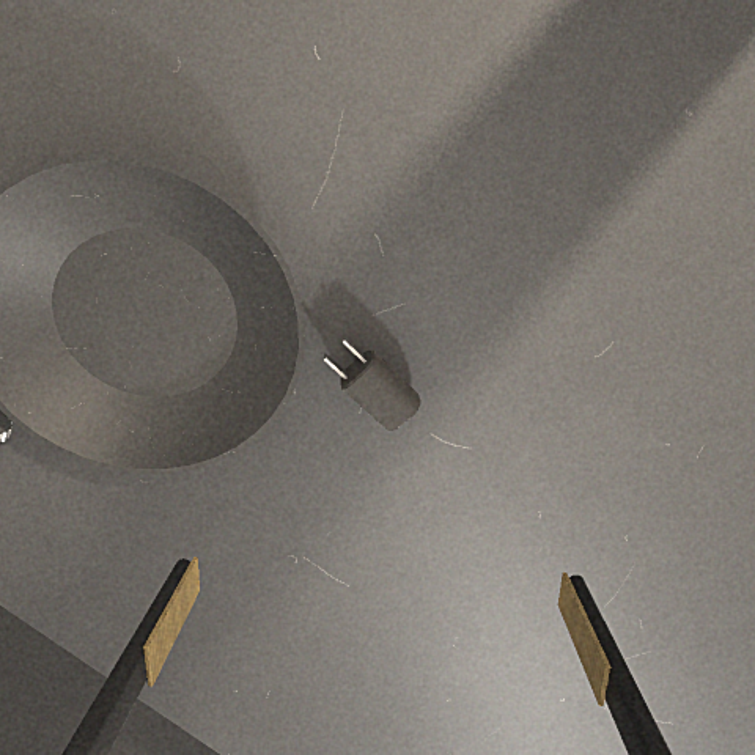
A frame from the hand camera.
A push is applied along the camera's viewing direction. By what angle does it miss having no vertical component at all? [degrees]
64
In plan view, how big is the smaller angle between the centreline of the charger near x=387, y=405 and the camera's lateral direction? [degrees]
47
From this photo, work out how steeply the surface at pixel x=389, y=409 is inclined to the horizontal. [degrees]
1
